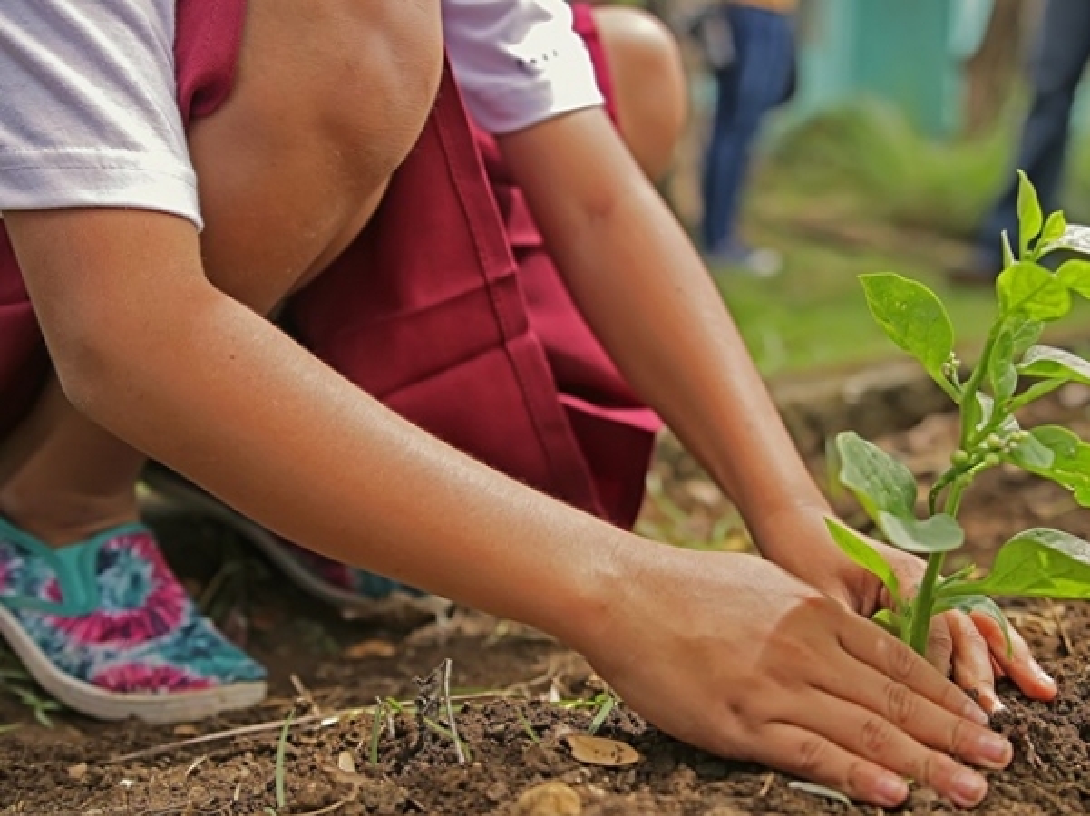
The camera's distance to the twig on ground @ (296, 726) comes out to 1029 mm.
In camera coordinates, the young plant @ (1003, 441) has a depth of 865 mm.
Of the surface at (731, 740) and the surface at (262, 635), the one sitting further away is the surface at (262, 635).
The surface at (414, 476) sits 888 mm from the camera.
